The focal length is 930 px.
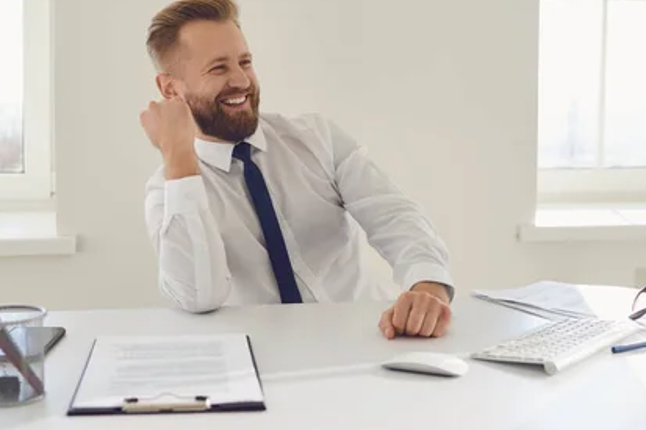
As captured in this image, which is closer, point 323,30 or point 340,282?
point 340,282

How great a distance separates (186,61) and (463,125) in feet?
2.94

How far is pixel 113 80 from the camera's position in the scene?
7.75 feet

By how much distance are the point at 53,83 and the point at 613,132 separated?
1749 mm

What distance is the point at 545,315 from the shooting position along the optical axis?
157 centimetres

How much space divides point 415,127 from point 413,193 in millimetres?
181

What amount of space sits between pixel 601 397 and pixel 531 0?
1749 millimetres

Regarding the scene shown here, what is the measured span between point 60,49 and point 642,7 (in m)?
1.81

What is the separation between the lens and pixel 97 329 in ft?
4.69

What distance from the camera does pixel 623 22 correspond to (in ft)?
9.77

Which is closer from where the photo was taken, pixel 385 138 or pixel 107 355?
pixel 107 355

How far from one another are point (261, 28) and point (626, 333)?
1395 millimetres

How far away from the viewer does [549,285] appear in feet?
5.89

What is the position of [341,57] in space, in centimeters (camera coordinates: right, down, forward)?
(5, -43, 251)

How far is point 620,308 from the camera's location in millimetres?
1622

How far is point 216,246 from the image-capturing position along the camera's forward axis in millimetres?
1726

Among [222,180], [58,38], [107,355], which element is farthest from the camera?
[58,38]

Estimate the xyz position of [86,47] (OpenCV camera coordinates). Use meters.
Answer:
(-0.60, -0.43, 2.34)

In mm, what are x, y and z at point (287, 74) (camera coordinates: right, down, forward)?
(-96, -375, 2483)

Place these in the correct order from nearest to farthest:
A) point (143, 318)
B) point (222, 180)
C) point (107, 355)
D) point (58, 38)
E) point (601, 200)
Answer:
point (107, 355) → point (143, 318) → point (222, 180) → point (58, 38) → point (601, 200)

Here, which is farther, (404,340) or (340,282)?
(340,282)

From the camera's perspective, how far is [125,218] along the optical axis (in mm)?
2396

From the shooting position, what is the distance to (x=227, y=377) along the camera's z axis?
1141 mm
